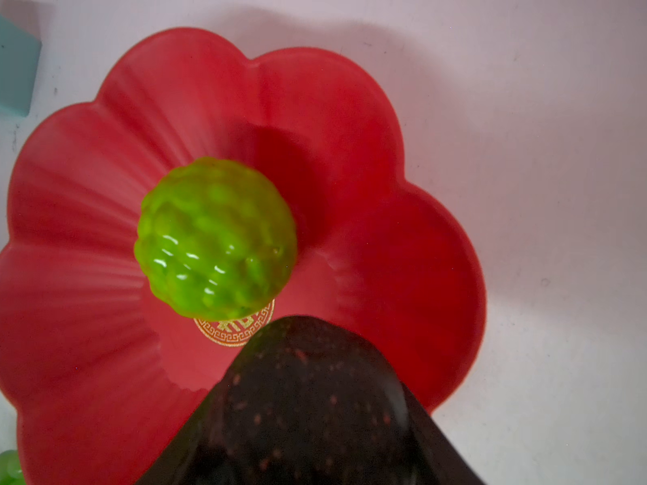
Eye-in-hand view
Query: Which is at less depth: the point at (482, 319) or the point at (76, 229)?
Result: the point at (482, 319)
Query: From where the camera stands, is the point at (550, 455) or the point at (428, 210) closer?
Result: the point at (428, 210)
Query: Where along the depth axis is the point at (441, 28), counting from the camera?
Result: roughly 0.164 metres
Query: Find the distance between the point at (550, 455) and the point at (76, 229).
Result: roughly 0.304 metres
Query: Checking: how far is the point at (495, 458) from my camera right now?
Result: roughly 0.151 metres
Query: Need depth of the point at (45, 361) from the camera.
Result: roughly 0.161 metres
